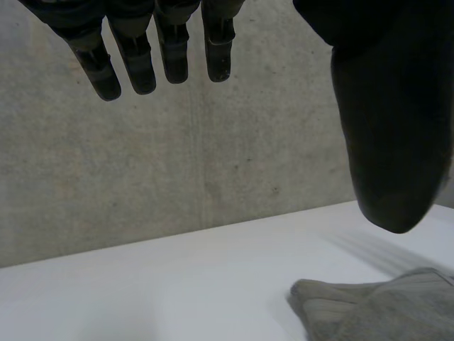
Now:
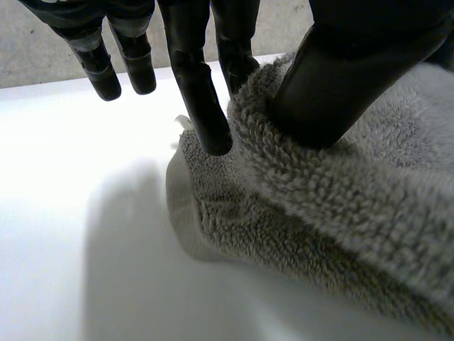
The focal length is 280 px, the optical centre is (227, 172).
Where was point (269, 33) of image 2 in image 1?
[311, 191]
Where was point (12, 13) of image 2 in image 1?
[103, 192]
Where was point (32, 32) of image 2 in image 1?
[114, 205]
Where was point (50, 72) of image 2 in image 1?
[122, 236]
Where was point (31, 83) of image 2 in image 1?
[103, 247]
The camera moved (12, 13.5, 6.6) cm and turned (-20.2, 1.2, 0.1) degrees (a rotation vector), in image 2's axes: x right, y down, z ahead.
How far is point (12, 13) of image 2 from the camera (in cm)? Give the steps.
Same point in image 1: (103, 192)
Lens distortion: small
With the camera's turn undone = (103, 192) rotated by (20.2, -1.2, -0.1) degrees = (91, 91)
Shift in x = 91 − 12 = 79 px
Pixels from centre = 91 − 227 = -136 px
Depth = (focal length × move right − pixels from centre × move ahead) ÷ shift = (280 × 12 − (-136) × 6.6) ÷ 79 = (3360 − (-897.6)) ÷ 79 = 4257.6 ÷ 79 = 53.9 cm
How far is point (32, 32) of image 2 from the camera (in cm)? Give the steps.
Same point in image 1: (114, 205)
Lens distortion: small
With the camera's turn undone = (114, 205) rotated by (20.2, -1.2, -0.1) degrees = (105, 105)
Shift in x = 105 − 32 = 73 px
Pixels from centre = 105 − 227 = -122 px
Depth = (focal length × move right − pixels from centre × move ahead) ÷ shift = (280 × 12 − (-122) × 6.6) ÷ 73 = (3360 − (-805.2)) ÷ 73 = 4165.2 ÷ 73 = 57.1 cm
